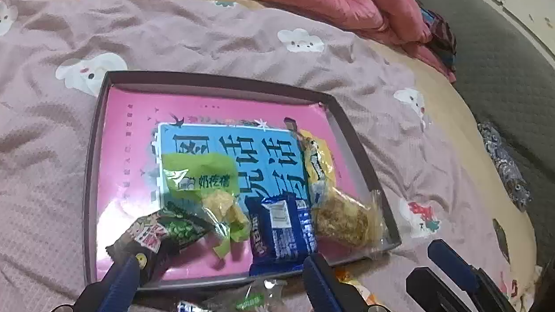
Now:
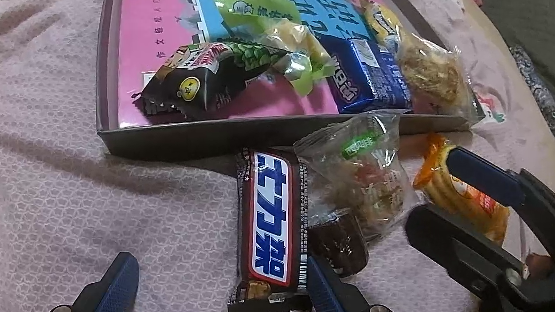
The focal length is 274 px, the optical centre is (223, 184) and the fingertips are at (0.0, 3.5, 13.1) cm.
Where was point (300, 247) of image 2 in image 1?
out of view
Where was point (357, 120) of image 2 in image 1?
[251, 286]
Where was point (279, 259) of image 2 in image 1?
out of view
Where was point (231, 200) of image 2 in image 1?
out of view
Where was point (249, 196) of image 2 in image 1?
out of view
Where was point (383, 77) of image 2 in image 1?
[291, 236]
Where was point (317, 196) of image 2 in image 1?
out of view
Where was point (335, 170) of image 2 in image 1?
out of view
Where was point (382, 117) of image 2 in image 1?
[271, 281]
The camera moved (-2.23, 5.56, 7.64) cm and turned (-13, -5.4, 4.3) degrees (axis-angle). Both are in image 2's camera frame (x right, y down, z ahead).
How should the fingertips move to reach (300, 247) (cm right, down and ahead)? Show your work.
Same point in image 1: out of view, so can't triangulate
Depth ≈ 11.2 cm
Right of the camera ≈ 3.3 cm
Down from the camera ≈ 2.7 cm
From the fingertips = (right, down, depth) - fingertips = (3.3, 2.7, 11.2) - (0.0, 3.5, 13.1) = (3.3, -0.8, -1.9) cm
Between the fingers? maybe
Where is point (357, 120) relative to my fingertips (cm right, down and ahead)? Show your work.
Same point in image 1: (251, 286)
Lens distortion: too large to triangulate
Depth ≈ 11.2 cm
Right of the camera ≈ 6.1 cm
Down from the camera ≈ -2.9 cm
From the fingertips = (right, down, depth) - fingertips = (6.1, -2.9, 11.2) - (0.0, 3.5, 13.1) = (6.1, -6.4, -1.9) cm
Between the fingers? no
